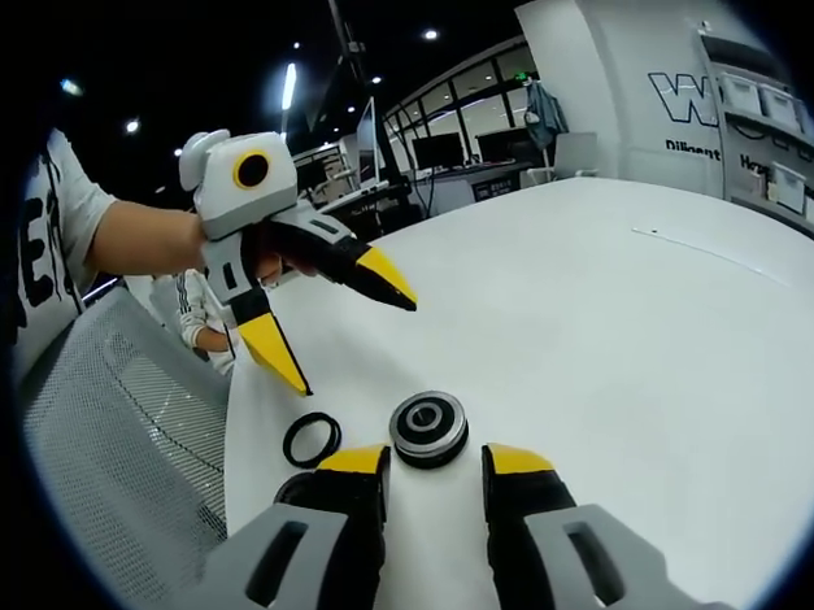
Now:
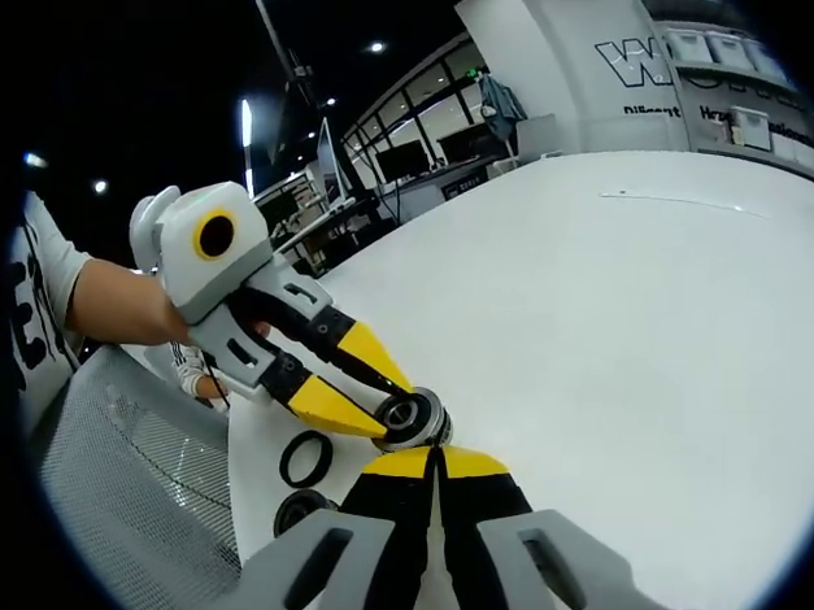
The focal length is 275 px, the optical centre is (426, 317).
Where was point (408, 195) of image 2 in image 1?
[439, 186]
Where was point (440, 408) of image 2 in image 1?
[463, 418]
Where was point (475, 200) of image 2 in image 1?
[507, 205]
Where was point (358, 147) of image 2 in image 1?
[396, 128]
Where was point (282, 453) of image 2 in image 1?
[286, 431]
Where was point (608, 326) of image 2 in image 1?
[622, 364]
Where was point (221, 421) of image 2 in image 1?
[222, 383]
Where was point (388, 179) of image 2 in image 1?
[421, 166]
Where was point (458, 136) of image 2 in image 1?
[498, 137]
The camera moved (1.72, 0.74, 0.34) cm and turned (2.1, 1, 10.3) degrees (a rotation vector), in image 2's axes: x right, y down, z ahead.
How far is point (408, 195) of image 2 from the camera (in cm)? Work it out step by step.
In image 1: (439, 186)
Lens distortion: too large to triangulate
Depth by eye: about 208.9 cm
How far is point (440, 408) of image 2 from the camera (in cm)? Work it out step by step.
In image 1: (463, 418)
Lens distortion: small
Corrected for the turn = (463, 418) rotated by (-2.1, -1, -10.3) degrees = (477, 421)
Disparity in x = 477 - 440 = 37 px
Pixels from centre = 477 - 426 = 51 px
Depth = (focal length * move right - pixels from centre * move ahead) / disparity = (275 * 1.72 - 51 * 0.34) / 37 = (473 - 17.34) / 37 = 455.66 / 37 = 12.3 cm
